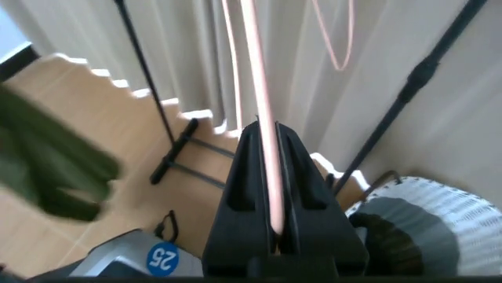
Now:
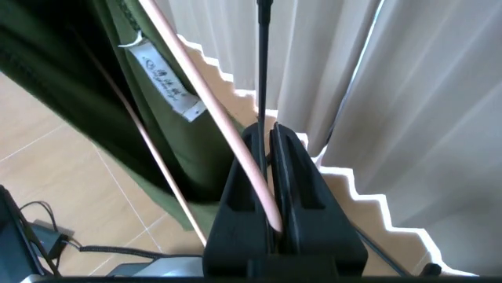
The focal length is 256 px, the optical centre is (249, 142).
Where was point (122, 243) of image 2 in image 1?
[50, 261]
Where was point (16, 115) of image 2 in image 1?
out of view
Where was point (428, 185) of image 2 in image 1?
[303, 111]
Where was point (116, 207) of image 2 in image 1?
[32, 231]
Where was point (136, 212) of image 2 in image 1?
[58, 227]
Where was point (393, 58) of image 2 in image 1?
[234, 11]
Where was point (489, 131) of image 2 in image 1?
[312, 50]
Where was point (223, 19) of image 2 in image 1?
[92, 13]
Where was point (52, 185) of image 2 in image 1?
out of view
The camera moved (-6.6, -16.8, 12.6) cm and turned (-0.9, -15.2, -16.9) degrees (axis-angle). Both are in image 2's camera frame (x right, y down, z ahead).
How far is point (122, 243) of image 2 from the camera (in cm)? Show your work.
Match in image 1: (50, 261)
Lens distortion: small
Corrected for the turn = (50, 261) rotated by (0.9, 15.2, 16.9) degrees = (122, 194)
Parallax in y = 194 - 243 = -49 px
Pixels from centre = 194 - 142 = 52 px
Depth = (focal length · move down - pixels from centre · move ahead) / parallax = (256 · (-16.8) - 52 · 12.6) / (-49) = (-4300.8 - 655.2) / (-49) = -4956 / (-49) = 101.1 cm
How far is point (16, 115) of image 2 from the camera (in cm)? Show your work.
Match in image 1: out of view, so can't triangulate
Depth by eye ≈ 140.2 cm
